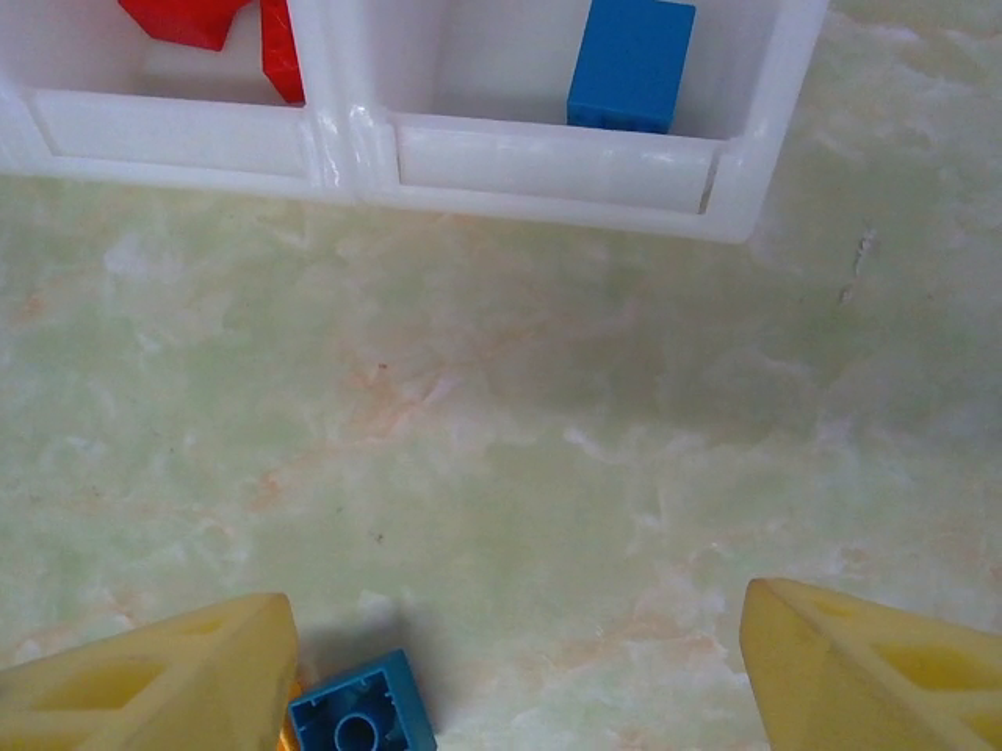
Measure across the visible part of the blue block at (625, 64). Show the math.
True span: about 3.2 cm
Edge pixels: (579, 54), (682, 76)
Span in pixels = sqrt((682 - 579)^2 + (76 - 54)^2) = 105 px
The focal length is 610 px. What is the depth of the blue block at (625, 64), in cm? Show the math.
Depth = focal length * true span / span in pixels = 610 * 3.2 / 105 = 18.6 cm
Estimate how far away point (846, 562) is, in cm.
18.6
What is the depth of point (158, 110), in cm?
18.6
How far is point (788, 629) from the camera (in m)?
0.078
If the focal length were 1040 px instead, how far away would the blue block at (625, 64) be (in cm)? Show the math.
Depth = focal length * true span / span in pixels = 1040 * 3.2 / 105 = 31.7 cm
